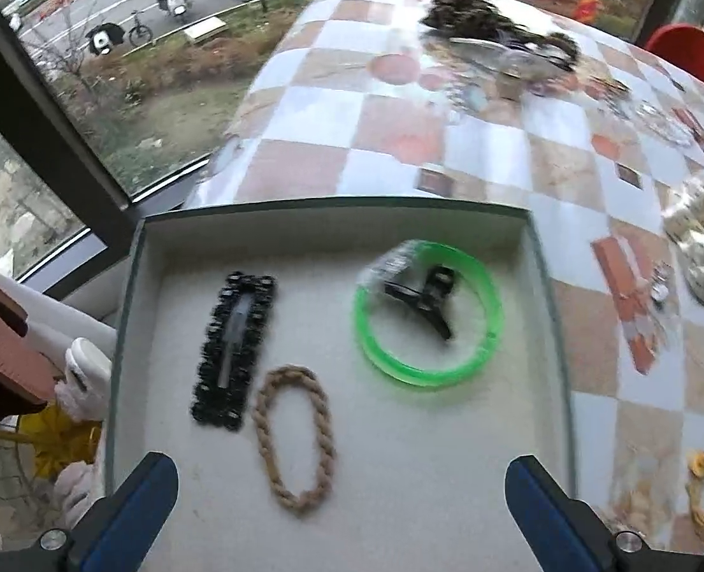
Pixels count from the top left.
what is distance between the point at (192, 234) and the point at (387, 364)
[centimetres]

about 12.4cm

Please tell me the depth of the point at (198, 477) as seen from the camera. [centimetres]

about 16.6cm

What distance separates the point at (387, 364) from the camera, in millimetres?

about 181mm

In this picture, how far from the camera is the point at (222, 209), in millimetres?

about 193mm

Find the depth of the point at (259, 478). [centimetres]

about 16.6cm

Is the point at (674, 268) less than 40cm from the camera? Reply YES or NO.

YES

